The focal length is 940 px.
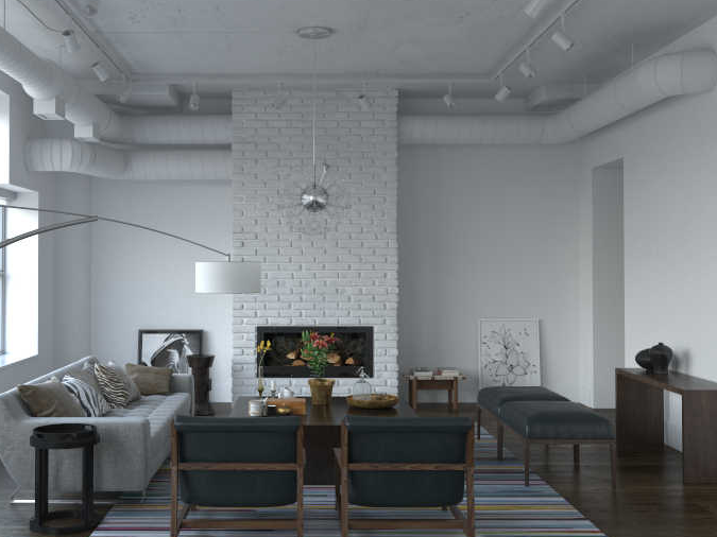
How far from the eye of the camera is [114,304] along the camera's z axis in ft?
32.3

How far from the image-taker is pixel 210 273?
19.6 feet

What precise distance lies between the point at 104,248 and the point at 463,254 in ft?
12.5

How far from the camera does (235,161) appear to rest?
9336 mm

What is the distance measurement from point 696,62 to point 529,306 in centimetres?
382

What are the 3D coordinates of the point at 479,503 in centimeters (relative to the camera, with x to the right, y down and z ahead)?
(72, 141, 575)

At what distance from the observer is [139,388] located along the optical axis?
751 centimetres

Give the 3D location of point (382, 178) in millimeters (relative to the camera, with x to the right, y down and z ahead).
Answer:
(241, -899, 9446)

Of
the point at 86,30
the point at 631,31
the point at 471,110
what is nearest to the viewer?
the point at 86,30

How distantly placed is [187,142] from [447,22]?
140 inches

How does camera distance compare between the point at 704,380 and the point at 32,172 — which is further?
the point at 32,172

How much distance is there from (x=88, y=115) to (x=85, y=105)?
0.25 m

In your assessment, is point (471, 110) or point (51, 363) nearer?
point (51, 363)

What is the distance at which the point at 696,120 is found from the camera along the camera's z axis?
7.22 m

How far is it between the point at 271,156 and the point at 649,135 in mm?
3544

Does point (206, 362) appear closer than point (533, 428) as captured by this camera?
No

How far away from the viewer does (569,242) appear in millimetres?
10152

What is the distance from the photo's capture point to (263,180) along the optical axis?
9372mm

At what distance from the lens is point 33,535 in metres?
4.95

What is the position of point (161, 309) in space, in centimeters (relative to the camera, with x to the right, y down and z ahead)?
(-208, 43, 988)

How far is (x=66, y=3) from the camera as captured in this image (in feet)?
20.5

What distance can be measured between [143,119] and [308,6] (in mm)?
3520

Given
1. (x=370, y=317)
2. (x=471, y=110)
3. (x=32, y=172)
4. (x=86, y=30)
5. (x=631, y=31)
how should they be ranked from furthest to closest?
(x=471, y=110), (x=370, y=317), (x=32, y=172), (x=631, y=31), (x=86, y=30)
